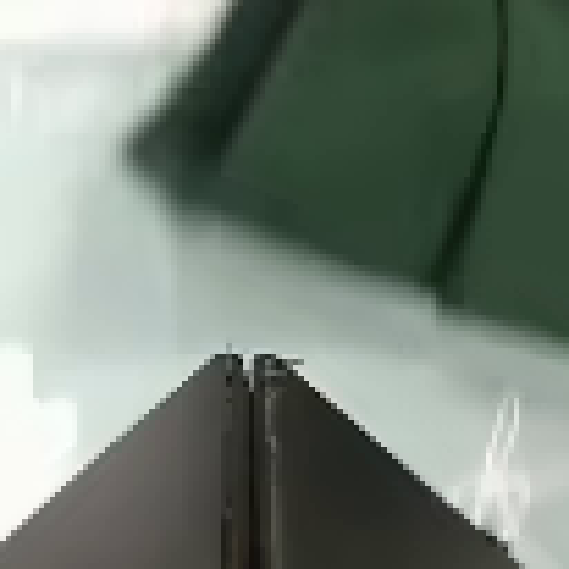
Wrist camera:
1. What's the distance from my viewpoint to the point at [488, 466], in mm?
388
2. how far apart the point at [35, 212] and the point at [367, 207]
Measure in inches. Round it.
4
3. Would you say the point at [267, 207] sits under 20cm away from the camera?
No
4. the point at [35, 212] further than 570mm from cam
No
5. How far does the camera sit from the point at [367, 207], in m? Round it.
0.37
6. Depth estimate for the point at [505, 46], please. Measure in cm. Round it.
39
